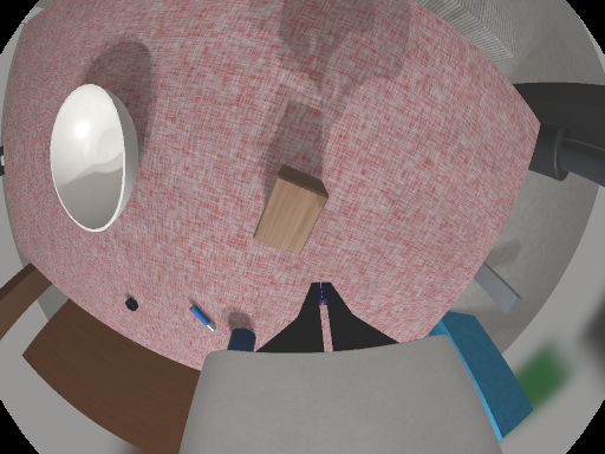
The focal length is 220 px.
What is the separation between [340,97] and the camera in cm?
15.4

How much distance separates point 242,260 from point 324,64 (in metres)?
0.199

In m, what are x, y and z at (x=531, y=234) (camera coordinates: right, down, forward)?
(2.189, 0.074, 1.236)

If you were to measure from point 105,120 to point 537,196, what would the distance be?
8.122ft

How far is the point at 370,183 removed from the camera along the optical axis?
184mm

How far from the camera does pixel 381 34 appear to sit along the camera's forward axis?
12.7 centimetres

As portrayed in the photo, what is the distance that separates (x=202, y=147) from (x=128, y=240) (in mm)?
157

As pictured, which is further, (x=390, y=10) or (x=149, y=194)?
(x=149, y=194)

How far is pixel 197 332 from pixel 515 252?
93.72 inches

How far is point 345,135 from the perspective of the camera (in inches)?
6.56

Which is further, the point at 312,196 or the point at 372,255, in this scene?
the point at 372,255

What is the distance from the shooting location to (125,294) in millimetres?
243

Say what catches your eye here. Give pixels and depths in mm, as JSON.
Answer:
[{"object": "block", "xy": [291, 209], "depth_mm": 136}, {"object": "cylinder", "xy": [242, 339], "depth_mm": 241}, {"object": "battery", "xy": [202, 317], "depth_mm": 240}, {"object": "bowl", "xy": [93, 156], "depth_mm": 156}, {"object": "nut", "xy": [131, 304], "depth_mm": 237}]

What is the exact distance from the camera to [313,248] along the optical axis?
0.687 feet

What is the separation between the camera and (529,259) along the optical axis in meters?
1.359

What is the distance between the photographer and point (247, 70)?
0.467 feet

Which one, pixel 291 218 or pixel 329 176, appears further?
pixel 329 176

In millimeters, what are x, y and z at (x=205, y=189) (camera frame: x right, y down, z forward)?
(-90, -34, 184)
